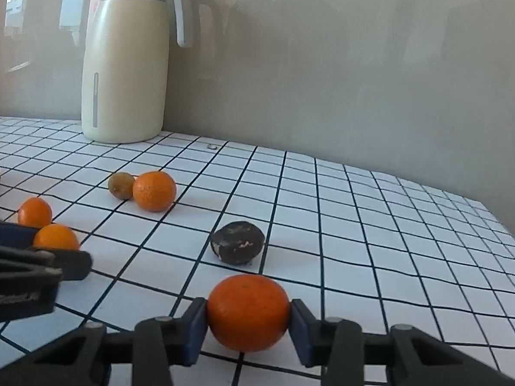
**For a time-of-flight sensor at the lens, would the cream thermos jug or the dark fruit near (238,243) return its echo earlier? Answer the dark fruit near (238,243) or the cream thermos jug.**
the dark fruit

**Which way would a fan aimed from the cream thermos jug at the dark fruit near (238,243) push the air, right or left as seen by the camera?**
right

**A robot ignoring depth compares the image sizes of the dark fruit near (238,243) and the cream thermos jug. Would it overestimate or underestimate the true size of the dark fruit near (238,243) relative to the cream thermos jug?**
overestimate

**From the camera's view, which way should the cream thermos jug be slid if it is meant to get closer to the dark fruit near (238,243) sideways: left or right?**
right

